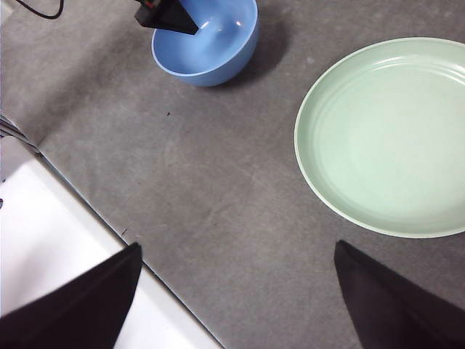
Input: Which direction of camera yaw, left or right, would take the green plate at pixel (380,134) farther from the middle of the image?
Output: left
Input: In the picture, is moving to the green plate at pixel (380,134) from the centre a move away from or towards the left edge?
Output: away from
